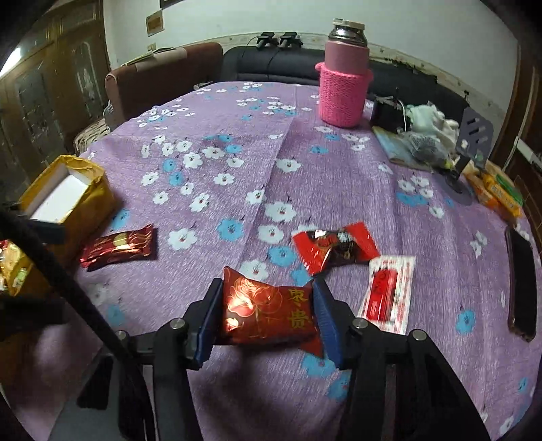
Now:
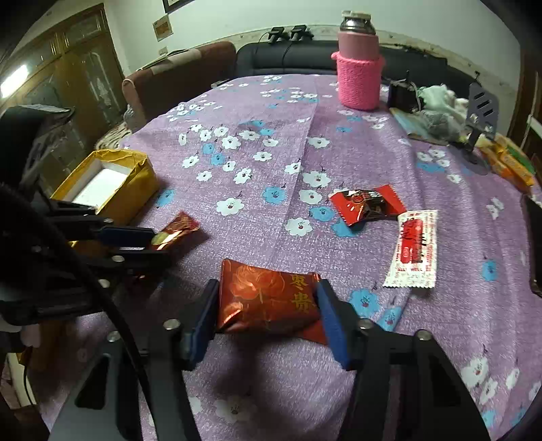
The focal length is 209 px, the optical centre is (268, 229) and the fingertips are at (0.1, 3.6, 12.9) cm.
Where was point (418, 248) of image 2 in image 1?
[388, 306]
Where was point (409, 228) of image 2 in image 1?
[380, 281]
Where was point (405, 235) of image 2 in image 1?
[375, 289]
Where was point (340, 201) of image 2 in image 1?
[304, 243]
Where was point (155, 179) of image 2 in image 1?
[112, 198]
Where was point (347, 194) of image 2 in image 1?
[312, 235]
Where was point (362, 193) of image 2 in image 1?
[330, 236]
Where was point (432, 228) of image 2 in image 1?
[407, 281]
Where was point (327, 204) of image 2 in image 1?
[289, 244]
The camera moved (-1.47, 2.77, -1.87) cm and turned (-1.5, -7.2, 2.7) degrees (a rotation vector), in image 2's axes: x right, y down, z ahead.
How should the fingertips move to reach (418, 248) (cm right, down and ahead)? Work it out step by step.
Same point in image 1: (388, 306)
Lens distortion: too large to triangulate
Estimated depth ≈ 11.8 cm
Right of the camera ≈ 10.4 cm
Down from the camera ≈ 1.3 cm
From the fingertips = (right, down, depth) − fingertips = (10.4, 1.3, 11.8) − (0.1, 3.6, 12.9) = (10.3, -2.3, -1.1) cm
Between the fingers? no
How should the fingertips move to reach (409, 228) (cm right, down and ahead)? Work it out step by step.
Same point in image 1: (380, 281)
Lens distortion: too large to triangulate
Estimated depth ≈ 13.1 cm
Right of the camera ≈ 10.5 cm
Down from the camera ≈ -0.1 cm
From the fingertips = (right, down, depth) − fingertips = (10.5, -0.1, 13.1) − (0.1, 3.6, 12.9) = (10.4, -3.7, 0.2) cm
Between the fingers? no
